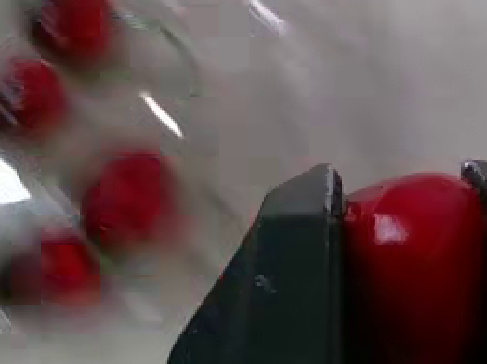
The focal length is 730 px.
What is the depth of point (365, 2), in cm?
27.0
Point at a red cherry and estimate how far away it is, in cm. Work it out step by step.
Location: (71, 23)
Edges: (32, 21), (112, 21)
Span in the image = 112 − 32 = 80 px
Actual span ≈ 2.6 cm
Distance from the camera = focal length × actual span ÷ span in the image = 730 × 2.6 ÷ 80 = 23.7 cm
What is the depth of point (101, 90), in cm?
24.8
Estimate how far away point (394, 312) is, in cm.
7.9
